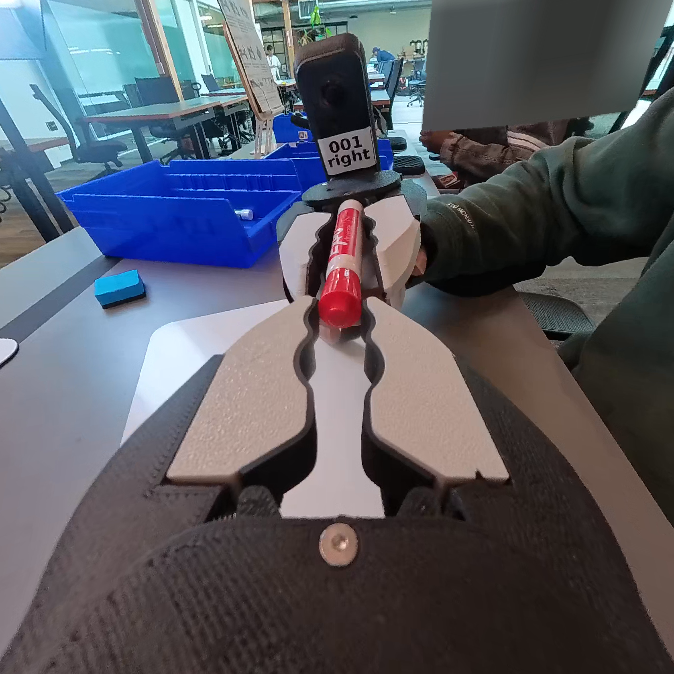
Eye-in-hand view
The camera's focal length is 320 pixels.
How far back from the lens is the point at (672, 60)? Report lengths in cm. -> 48.9 cm
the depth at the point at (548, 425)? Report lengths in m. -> 0.244 m
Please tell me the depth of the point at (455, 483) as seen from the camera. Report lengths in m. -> 0.064 m
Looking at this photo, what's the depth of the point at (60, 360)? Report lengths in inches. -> 13.3 in
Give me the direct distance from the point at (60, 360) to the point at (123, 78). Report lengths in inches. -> 263.6 in
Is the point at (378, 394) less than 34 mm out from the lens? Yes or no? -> no
